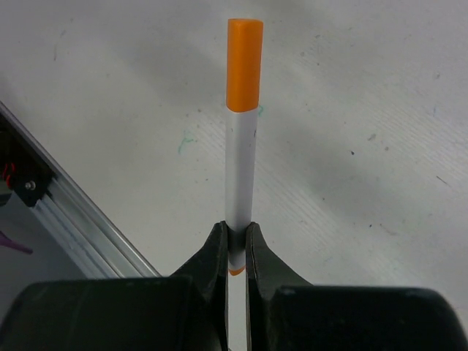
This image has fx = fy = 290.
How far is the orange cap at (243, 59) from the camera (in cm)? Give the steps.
Actual size ≈ 2.9 cm
Endpoints: (242, 111), (245, 19)
Size in pixels = √((245 - 242)² + (111 - 19)²) = 92 px
Distance from the camera = focal length · actual size / size in pixels = 290 · 2.9 / 92 = 9.1 cm
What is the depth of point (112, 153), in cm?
35.7
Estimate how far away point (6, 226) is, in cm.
45.9
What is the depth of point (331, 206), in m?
0.264
